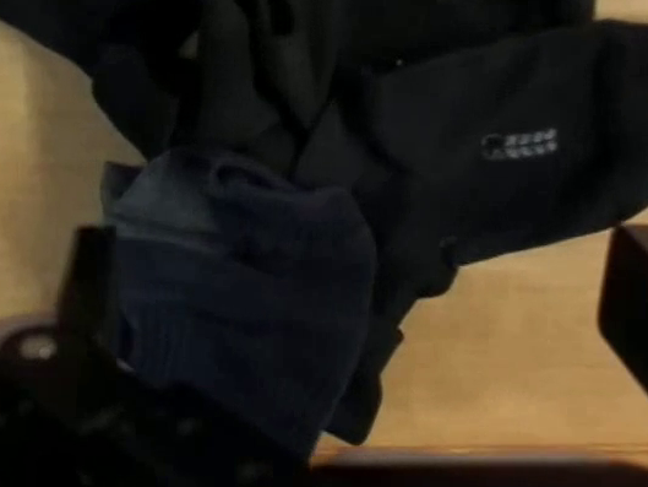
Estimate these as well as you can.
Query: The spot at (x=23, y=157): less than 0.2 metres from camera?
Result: No
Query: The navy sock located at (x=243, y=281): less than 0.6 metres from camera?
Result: Yes
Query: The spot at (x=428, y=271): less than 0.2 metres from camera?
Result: No
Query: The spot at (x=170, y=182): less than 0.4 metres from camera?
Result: Yes
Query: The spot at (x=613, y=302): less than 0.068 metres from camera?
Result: No
